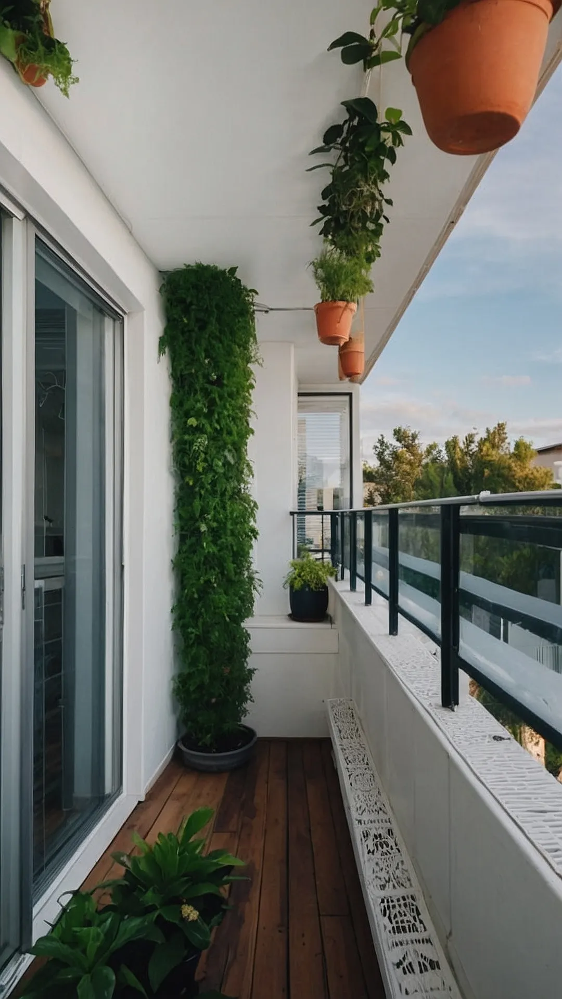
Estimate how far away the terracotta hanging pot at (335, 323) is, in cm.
279.3
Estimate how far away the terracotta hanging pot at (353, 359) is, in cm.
368.2
